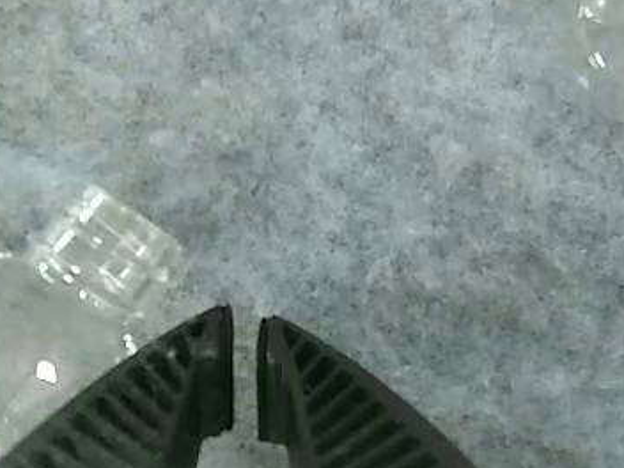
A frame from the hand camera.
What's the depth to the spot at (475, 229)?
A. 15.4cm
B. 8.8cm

A. 15.4cm

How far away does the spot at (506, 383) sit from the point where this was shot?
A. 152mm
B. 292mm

A. 152mm

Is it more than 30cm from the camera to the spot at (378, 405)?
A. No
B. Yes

A. No

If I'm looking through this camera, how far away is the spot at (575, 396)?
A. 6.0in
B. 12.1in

A. 6.0in

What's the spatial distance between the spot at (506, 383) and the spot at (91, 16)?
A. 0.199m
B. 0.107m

B. 0.107m

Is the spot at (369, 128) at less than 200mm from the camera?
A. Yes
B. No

A. Yes

